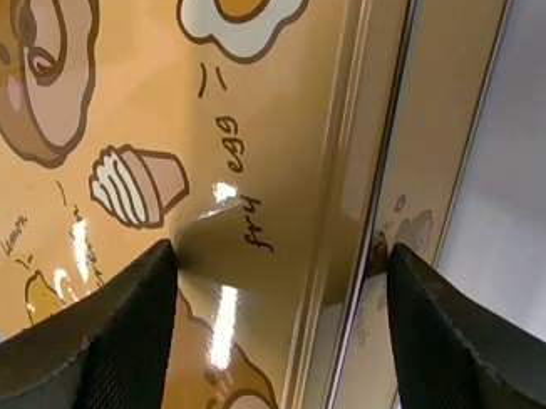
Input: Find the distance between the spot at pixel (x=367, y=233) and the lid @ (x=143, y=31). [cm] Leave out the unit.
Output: 5.8
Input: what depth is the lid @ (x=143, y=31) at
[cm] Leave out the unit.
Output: 12.5
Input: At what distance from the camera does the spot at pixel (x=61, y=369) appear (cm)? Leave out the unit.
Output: 7.9
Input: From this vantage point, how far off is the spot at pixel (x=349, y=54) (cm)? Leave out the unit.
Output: 9.8
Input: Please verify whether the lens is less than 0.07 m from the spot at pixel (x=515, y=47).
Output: No
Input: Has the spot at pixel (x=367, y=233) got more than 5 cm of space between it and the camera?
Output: Yes
